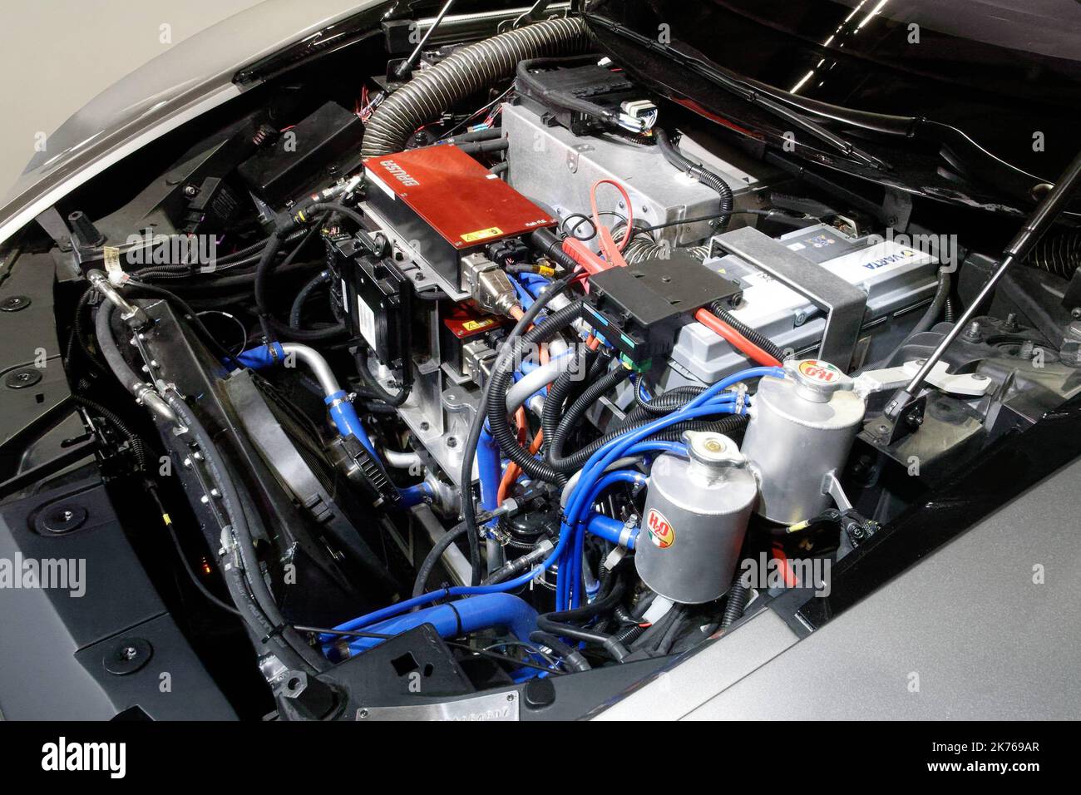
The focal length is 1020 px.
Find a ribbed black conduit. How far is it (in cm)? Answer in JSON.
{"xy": [466, 78], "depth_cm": 202.9}
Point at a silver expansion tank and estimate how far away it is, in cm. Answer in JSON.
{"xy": [695, 519], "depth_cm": 119.7}
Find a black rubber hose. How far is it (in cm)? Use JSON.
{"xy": [234, 511], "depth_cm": 136.5}
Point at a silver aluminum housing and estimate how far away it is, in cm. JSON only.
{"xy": [617, 160], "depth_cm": 171.2}
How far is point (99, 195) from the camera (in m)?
2.01
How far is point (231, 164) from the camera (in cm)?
209.3
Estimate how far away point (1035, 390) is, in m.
1.31
